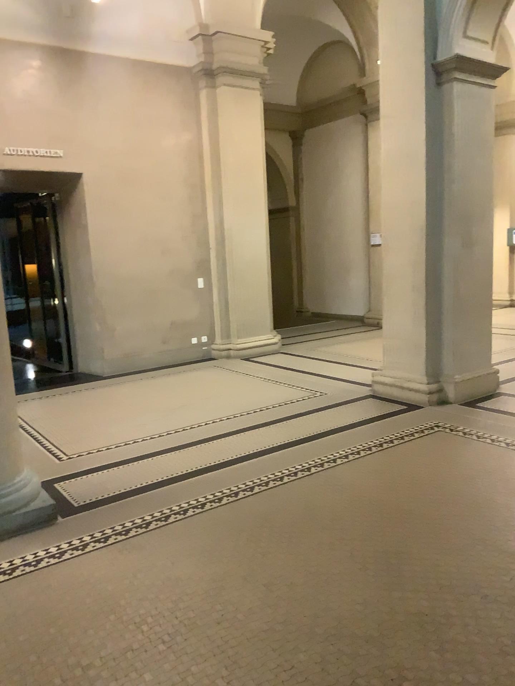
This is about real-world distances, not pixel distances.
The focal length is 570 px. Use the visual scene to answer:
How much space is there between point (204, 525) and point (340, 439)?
164cm

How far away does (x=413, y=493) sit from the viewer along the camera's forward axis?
357 centimetres

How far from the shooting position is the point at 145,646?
2.30 metres

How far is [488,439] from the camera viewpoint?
434 cm

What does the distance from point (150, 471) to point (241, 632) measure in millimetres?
1953

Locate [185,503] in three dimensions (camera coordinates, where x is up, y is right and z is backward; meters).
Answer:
(-1.05, -0.45, -3.57)

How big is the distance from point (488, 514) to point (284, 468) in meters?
1.39

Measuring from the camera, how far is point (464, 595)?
250 centimetres

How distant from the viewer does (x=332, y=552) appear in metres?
2.92

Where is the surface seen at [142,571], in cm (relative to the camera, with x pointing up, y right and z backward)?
(-117, -57, -283)

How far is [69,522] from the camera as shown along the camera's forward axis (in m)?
3.40

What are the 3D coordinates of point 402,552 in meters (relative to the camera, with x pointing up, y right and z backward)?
(-1.09, 0.74, -2.88)

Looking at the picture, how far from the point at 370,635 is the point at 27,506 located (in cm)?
213

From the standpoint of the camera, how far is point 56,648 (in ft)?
7.59

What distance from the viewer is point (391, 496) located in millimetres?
3551

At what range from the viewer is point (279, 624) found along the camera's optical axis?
2377 millimetres
